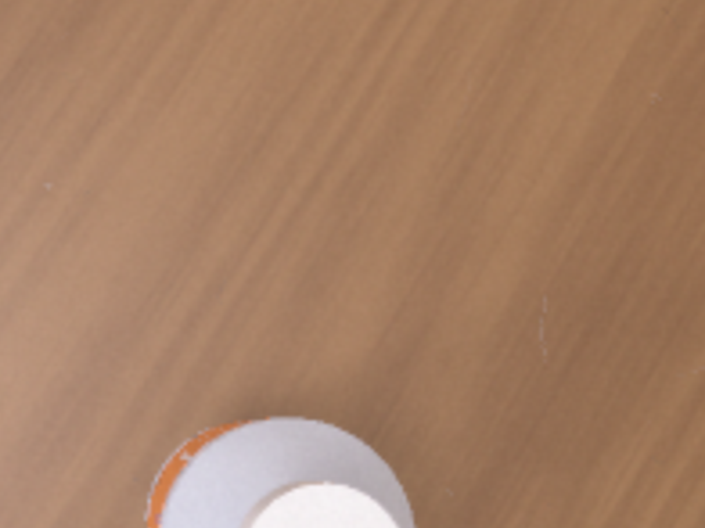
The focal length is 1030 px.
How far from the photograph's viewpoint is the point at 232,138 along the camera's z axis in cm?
30.6

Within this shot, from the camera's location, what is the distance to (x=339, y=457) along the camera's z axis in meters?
0.21

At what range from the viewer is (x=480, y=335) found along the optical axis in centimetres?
31.4

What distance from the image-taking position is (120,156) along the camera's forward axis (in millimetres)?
297
